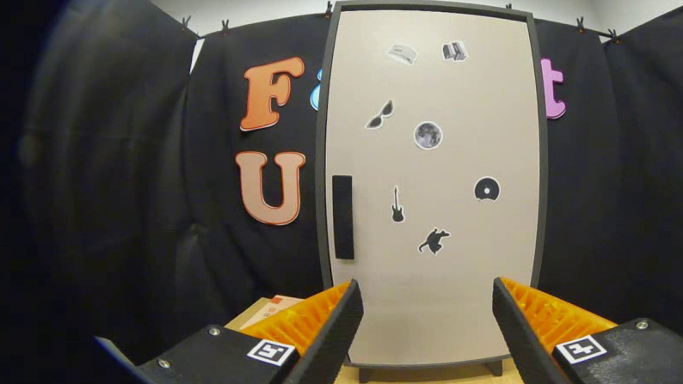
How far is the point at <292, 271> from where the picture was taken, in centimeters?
111.9 cm.

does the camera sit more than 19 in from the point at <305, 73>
Yes.

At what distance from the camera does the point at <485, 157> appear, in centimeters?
39.0 cm.

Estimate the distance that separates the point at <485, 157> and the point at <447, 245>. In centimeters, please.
17.2 cm.

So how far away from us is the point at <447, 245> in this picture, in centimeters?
41.8 cm.

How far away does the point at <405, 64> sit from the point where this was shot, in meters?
0.405 m.

